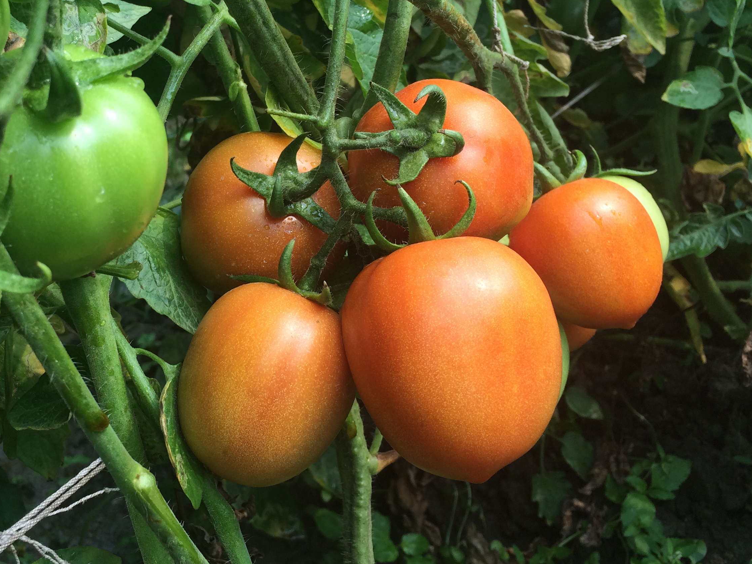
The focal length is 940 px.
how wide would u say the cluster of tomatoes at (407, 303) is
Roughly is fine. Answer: 157 millimeters
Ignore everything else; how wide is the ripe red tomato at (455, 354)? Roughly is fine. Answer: 61 millimeters
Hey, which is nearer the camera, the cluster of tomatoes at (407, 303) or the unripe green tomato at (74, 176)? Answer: The unripe green tomato
